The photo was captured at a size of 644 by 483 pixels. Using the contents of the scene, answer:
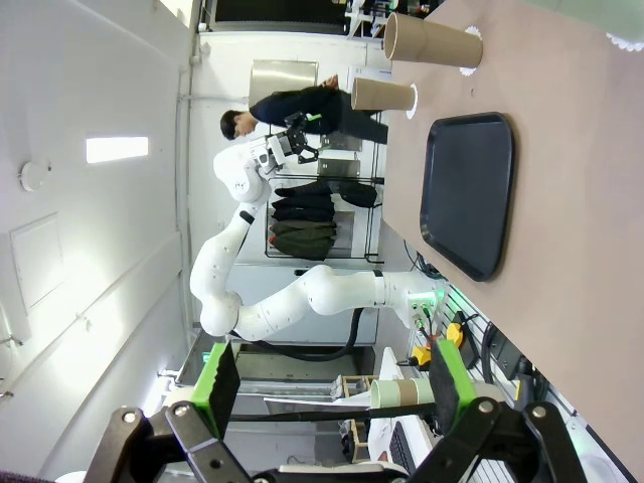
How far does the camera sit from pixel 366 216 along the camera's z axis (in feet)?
14.721

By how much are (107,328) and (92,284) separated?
1.313 feet

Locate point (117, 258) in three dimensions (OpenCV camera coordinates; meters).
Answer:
(-1.698, 0.025, 2.663)

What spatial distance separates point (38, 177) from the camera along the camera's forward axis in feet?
5.222

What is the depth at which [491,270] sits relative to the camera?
505 mm

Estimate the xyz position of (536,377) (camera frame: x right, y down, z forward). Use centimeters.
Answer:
(37.1, 21.4, 53.7)

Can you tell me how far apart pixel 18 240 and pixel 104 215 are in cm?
98.7

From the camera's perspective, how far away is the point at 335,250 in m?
4.567

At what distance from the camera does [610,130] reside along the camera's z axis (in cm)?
26.9

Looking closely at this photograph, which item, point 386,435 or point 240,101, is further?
point 240,101

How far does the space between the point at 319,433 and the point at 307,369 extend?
2.021m

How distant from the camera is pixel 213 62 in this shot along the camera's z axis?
3.896m

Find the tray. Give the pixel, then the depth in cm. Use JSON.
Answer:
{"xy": [467, 190], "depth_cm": 59.9}

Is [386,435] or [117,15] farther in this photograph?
[117,15]

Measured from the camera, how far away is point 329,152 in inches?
167.50

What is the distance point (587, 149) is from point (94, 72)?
112.16 inches

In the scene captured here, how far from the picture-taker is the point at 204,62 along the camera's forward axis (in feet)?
12.764

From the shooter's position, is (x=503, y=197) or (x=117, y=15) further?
(x=117, y=15)
